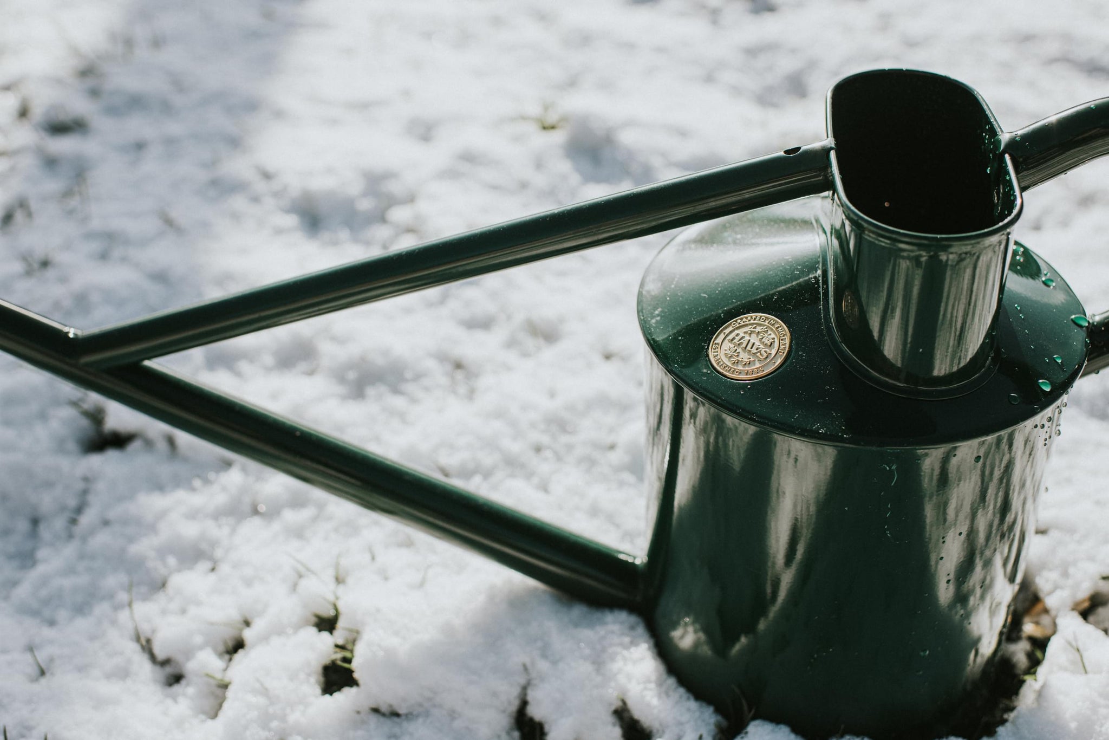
Distance of the round metal medallion at <750, 348> from the lens? Give it in millimetres. Format: JSON
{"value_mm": 471}
is the round metal medallion at <750, 348> thinner than 50 millimetres across
Format: JSON
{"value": true}
